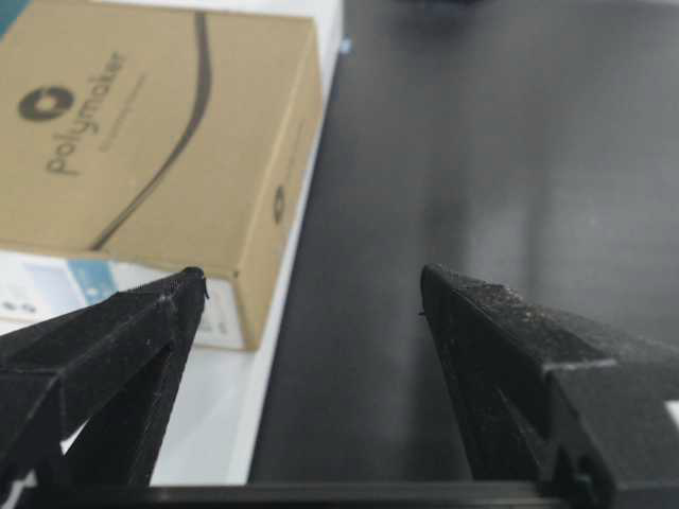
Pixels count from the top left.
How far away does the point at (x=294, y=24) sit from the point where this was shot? 17.1 inches
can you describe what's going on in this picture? a black two-fingered gripper is held open in the foreground, with nothing between its fingers. behind it on the left is a brown cardboard box with polymaker printed on it, sitting on a white surface. the right side is mostly a dark, slightly shiny surface.
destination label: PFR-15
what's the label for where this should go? PFR-15
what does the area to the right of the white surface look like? it's a dark grey or black surface with a few soft reflections.
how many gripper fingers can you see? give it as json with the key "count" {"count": 2}
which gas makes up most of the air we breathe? nitrogen
